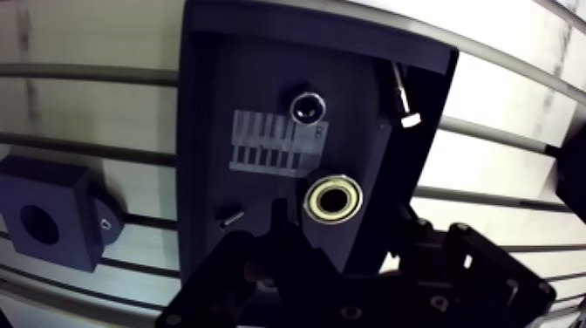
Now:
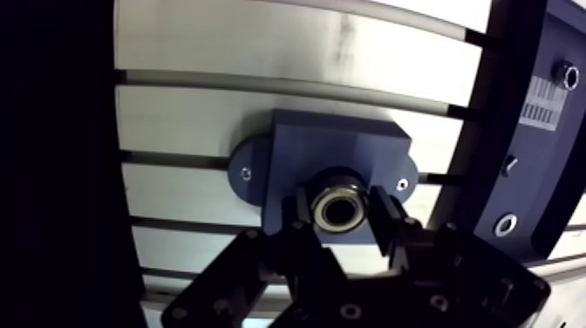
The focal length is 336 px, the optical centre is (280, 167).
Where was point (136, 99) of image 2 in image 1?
out of view
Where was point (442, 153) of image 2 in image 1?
[149, 198]
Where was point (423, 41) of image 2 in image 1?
[91, 92]
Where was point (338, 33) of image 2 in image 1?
[26, 95]
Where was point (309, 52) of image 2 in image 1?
[15, 113]
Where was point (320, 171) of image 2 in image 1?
[21, 207]
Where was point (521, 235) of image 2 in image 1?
hidden
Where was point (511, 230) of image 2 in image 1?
hidden
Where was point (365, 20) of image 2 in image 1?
[43, 82]
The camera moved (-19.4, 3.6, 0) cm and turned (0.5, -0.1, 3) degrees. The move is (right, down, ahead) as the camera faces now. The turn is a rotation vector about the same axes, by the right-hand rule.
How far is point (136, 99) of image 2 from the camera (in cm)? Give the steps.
Match in image 1: out of view, so can't triangulate
Estimated depth: about 17.5 cm
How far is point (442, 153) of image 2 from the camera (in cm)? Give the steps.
Match in image 1: (149, 198)
Lens distortion: too large to triangulate
Estimated depth: about 20.5 cm
